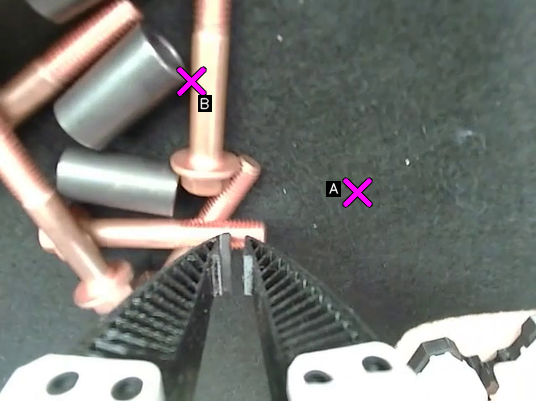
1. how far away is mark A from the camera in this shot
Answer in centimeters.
Roughly 13.9 cm
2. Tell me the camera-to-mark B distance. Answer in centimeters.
Roughly 11.6 cm
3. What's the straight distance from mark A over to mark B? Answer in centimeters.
Roughly 7.0 cm
